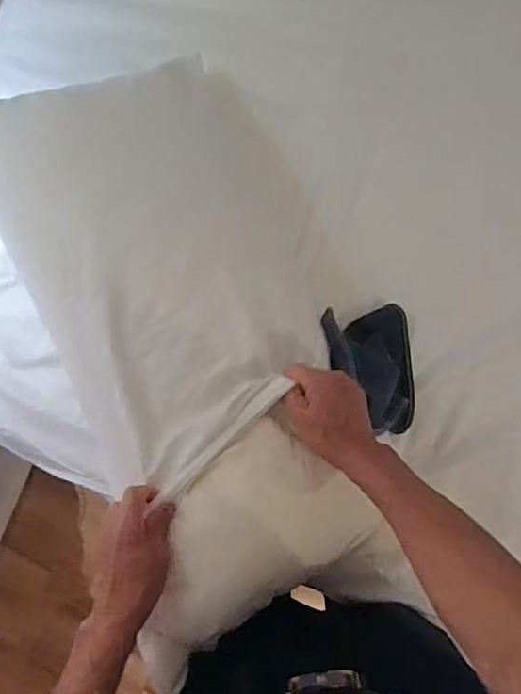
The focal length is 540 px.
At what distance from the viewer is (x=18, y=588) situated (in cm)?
140.0

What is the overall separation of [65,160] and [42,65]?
17.72 inches

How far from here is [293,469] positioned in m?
0.564

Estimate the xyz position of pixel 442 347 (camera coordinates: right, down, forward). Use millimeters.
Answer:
(262, 2, 799)

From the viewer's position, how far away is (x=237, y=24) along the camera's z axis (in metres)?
0.949

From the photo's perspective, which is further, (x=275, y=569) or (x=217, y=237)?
(x=217, y=237)

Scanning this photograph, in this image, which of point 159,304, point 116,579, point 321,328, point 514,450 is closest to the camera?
point 116,579

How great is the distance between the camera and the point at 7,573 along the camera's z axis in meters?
1.391

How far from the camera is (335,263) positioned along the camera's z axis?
2.706 ft

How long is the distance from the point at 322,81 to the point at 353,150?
4.94 inches

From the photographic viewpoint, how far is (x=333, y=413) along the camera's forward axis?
1.779ft

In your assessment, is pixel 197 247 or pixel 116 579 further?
pixel 197 247

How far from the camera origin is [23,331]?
86.6 centimetres

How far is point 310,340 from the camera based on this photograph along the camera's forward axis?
67.1 centimetres

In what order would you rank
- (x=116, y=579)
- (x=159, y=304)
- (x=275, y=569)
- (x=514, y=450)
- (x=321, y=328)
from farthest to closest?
(x=514, y=450), (x=321, y=328), (x=159, y=304), (x=275, y=569), (x=116, y=579)

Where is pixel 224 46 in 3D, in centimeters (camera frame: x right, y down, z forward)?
(-6.1, -49.2, 93.1)

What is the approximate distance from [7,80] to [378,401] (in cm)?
83.0

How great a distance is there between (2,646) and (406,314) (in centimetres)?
138.3

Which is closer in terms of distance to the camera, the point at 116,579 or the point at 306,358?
the point at 116,579

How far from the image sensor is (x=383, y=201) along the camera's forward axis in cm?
86.6

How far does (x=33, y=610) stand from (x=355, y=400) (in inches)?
51.62

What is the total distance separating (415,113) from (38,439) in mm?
793

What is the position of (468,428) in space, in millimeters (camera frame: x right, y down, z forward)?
(297, 119, 782)
